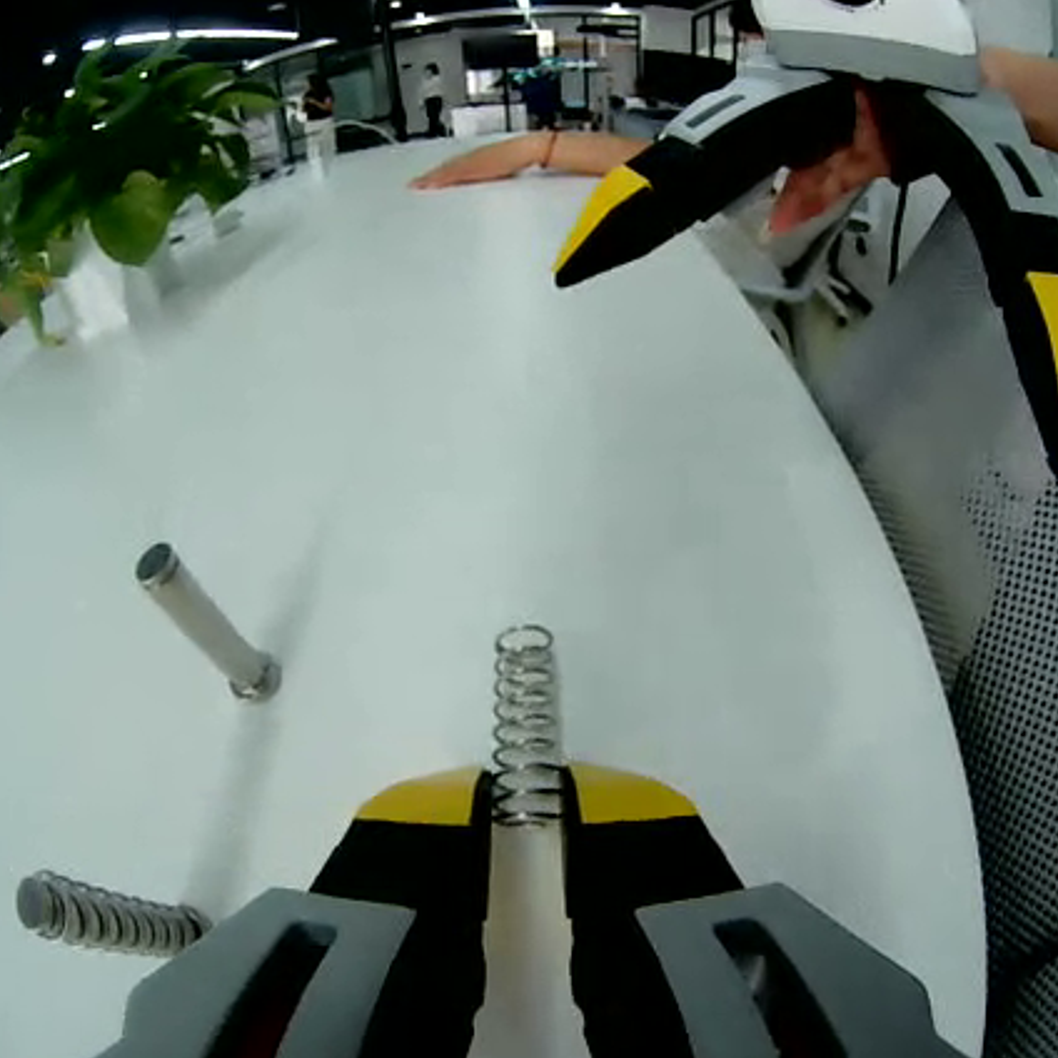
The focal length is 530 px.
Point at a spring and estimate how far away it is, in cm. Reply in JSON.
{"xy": [527, 754], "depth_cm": 12.3}
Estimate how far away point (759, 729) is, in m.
0.128
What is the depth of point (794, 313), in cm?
83.6
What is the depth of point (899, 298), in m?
0.182
